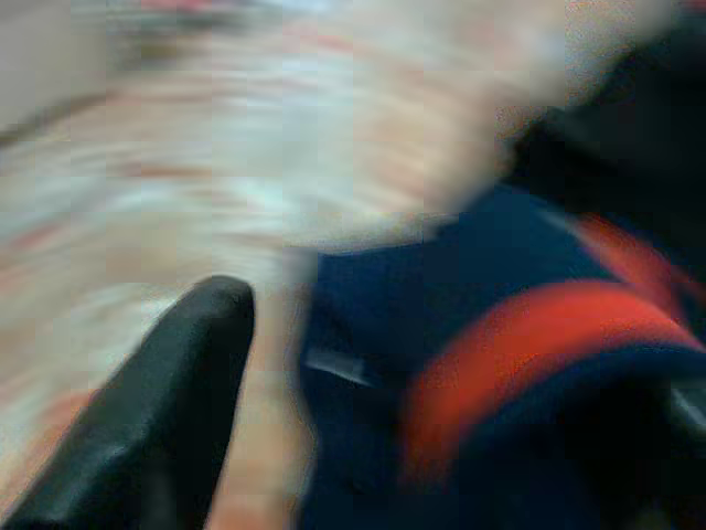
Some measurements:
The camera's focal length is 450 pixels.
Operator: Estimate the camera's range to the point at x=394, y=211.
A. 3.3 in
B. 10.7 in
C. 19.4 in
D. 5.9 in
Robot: B
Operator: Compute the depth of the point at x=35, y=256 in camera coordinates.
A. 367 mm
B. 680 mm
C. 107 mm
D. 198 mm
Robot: A
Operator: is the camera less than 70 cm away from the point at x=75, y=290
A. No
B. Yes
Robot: B
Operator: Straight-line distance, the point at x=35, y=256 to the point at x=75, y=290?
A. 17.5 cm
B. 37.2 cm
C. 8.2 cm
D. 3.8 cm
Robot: C
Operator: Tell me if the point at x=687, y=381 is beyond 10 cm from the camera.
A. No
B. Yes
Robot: A
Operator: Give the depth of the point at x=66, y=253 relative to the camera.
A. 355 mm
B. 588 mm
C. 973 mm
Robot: A
